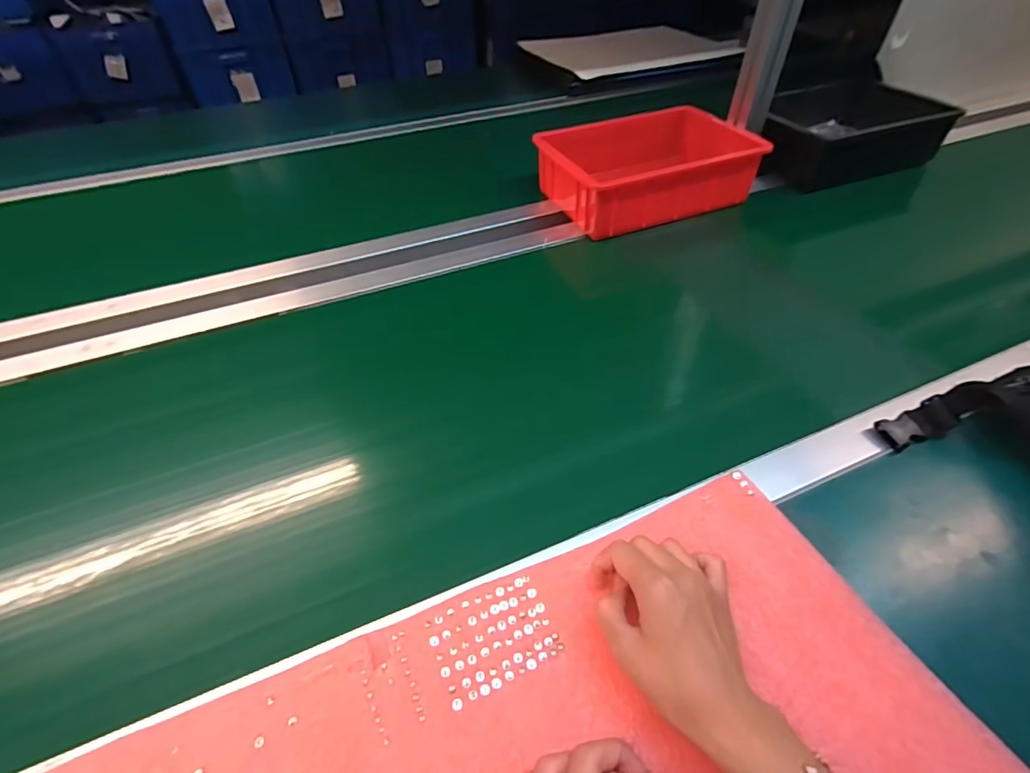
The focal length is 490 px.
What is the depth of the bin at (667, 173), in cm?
77.1
